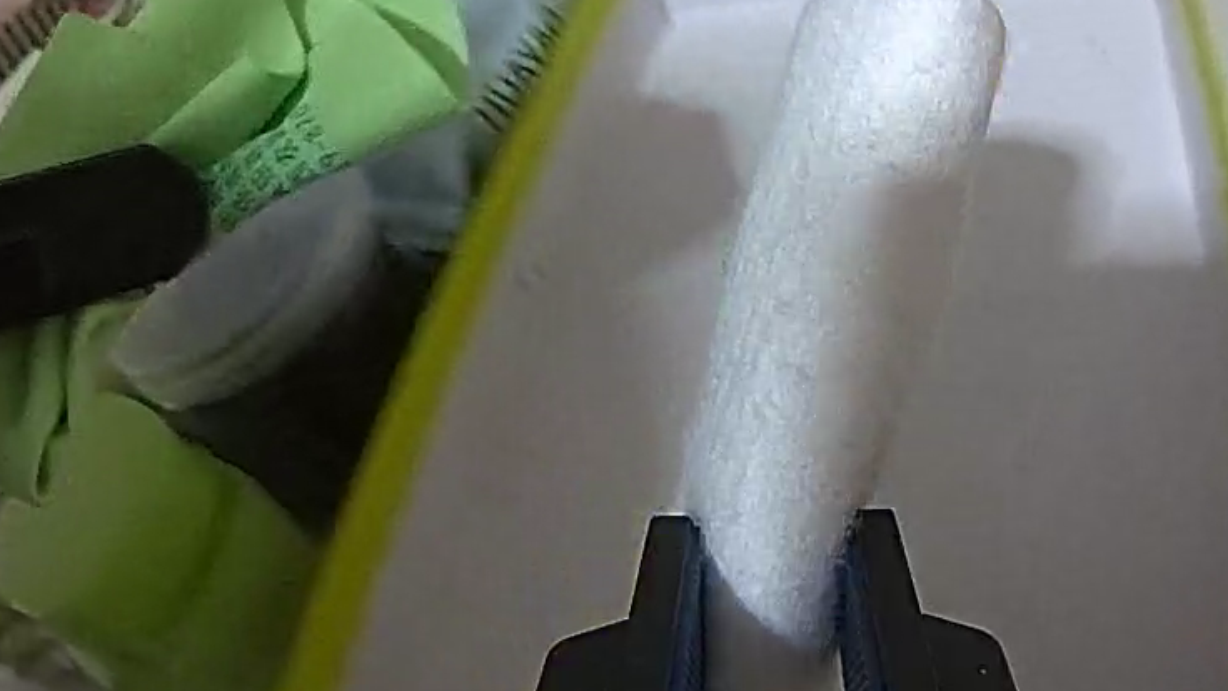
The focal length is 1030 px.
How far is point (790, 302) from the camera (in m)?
0.114
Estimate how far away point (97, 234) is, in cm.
11.7
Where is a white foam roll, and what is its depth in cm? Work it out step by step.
Position in the image: (848, 282)
Opposite edges: (711, 342), (903, 397)
Span in pixels = √((903 - 711)² + (397 - 342)²) = 200 px
Physical span ≈ 2.3 cm
Depth = focal length × physical span / span in pixels = 1030 × 2.3 / 200 = 11.8 cm
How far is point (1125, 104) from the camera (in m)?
0.233
